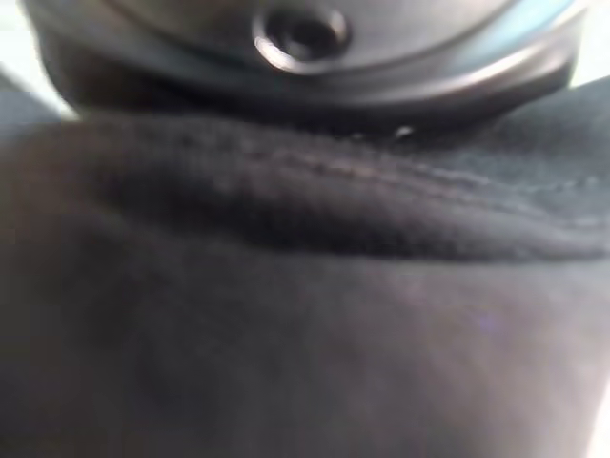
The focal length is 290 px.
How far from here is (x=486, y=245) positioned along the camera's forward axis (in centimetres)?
4.6

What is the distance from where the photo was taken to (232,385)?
39 mm

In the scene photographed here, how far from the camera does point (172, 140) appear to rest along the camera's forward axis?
5.1 centimetres

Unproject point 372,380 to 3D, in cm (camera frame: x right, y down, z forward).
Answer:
(0.7, 1.9, 4.0)

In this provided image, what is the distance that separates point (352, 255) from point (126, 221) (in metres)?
0.037

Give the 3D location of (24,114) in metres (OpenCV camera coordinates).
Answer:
(-0.055, -0.024, 0.053)

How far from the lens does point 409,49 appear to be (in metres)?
0.045

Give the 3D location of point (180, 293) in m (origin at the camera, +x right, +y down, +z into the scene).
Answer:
(-0.021, 0.008, 0.044)

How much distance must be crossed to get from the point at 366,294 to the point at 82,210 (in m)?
0.048

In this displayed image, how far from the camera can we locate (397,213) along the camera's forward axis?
1.82 inches

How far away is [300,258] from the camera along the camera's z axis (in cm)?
4.6

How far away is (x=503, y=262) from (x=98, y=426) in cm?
6.1

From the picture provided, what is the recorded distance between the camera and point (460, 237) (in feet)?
0.148

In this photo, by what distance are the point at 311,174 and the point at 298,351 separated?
2.8 cm

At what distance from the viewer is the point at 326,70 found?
0.048 metres

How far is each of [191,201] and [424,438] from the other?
48 millimetres

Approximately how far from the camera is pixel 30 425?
0.116ft

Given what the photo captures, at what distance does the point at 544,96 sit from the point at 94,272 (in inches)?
3.17
